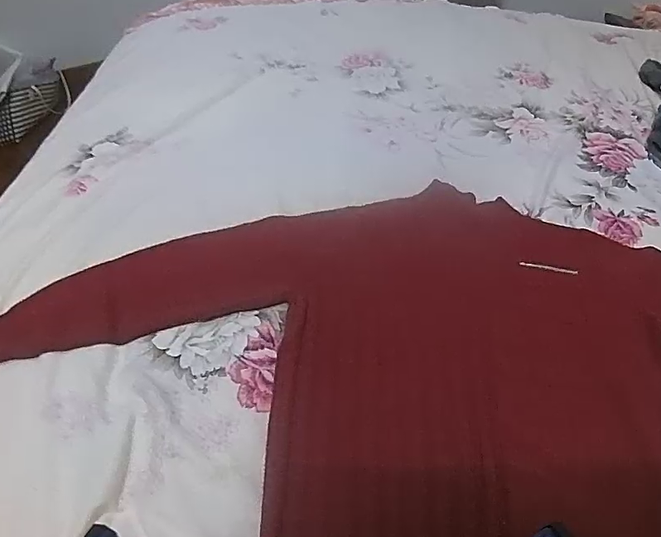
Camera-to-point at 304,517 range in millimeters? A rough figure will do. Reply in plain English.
In camera coordinates, the point at 304,517 has a depth of 406 mm.
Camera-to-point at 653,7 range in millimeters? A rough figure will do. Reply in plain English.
In camera coordinates, the point at 653,7 has a depth of 1579 mm.
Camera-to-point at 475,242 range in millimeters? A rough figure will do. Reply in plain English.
In camera coordinates, the point at 475,242 has a depth of 666 mm.
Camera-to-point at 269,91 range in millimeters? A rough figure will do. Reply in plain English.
In camera coordinates, the point at 269,91 has a depth of 1014 mm.
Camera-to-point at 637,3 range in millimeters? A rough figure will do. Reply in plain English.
In camera coordinates, the point at 637,3 has a depth of 1675 mm.
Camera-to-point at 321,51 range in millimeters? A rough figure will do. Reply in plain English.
In camera coordinates, the point at 321,51 has a depth of 1158 mm.
